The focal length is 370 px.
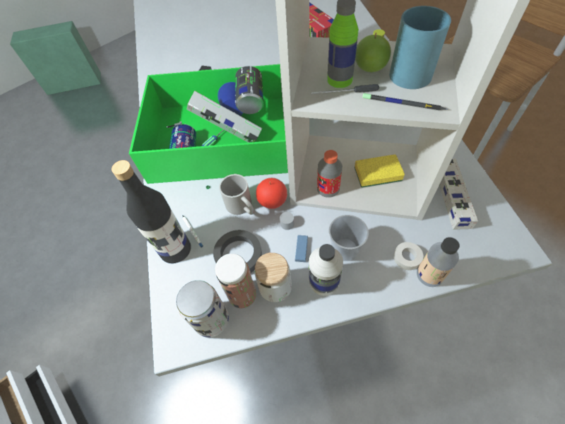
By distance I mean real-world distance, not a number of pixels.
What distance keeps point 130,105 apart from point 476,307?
87.38 inches

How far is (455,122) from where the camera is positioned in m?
0.62

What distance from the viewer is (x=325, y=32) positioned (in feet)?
3.10

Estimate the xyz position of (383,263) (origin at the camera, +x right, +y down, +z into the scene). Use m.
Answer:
(0.224, 0.116, 0.817)

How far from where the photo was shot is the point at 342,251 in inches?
30.35

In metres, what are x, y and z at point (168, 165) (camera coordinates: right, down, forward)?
(-0.288, -0.117, 0.926)

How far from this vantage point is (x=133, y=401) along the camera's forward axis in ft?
4.58

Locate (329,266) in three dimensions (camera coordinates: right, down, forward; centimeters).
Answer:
(8.9, 10.2, 69.2)

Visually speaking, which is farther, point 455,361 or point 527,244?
point 455,361

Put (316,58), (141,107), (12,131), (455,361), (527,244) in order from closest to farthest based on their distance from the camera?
(316,58) < (527,244) < (141,107) < (455,361) < (12,131)

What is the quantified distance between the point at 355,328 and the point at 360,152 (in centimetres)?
82.0

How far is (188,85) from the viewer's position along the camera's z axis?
107.8 centimetres

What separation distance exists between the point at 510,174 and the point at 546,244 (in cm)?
40.6

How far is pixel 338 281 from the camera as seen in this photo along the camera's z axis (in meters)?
0.75

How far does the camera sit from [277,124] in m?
1.07

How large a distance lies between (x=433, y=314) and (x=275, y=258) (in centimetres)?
105.7

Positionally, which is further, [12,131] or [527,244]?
[12,131]

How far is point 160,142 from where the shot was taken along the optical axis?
1.06 meters

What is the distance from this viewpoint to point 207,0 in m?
1.49

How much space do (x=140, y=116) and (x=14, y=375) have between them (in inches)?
39.56

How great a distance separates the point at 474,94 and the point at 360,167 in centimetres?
37.4

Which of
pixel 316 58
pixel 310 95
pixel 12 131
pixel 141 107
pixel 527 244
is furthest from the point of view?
pixel 12 131
